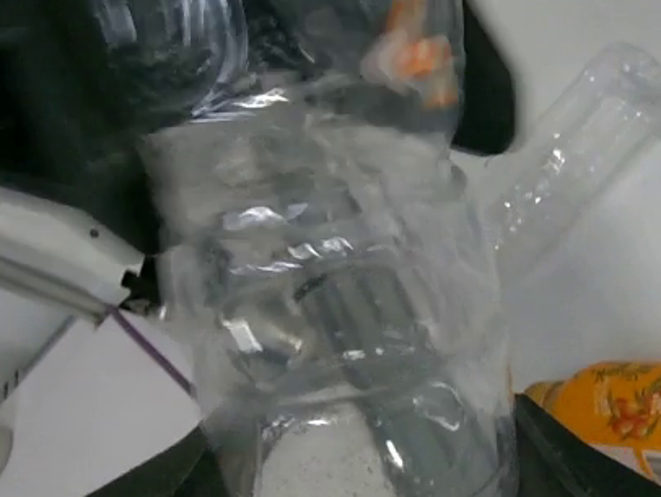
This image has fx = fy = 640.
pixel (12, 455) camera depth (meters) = 0.89
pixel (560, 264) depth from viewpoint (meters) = 0.44
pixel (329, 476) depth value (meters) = 0.10
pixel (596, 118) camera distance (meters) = 0.47
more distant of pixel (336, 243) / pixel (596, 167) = pixel (596, 167)
